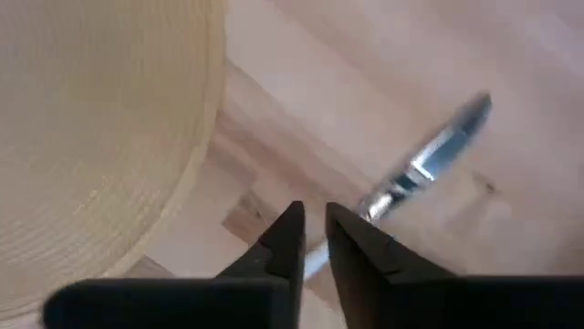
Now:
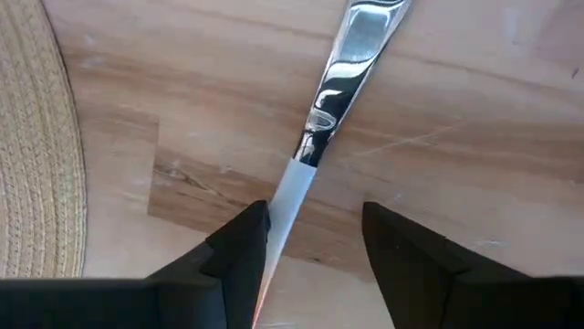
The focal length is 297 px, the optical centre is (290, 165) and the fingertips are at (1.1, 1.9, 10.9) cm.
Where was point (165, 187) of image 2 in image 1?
[240, 213]
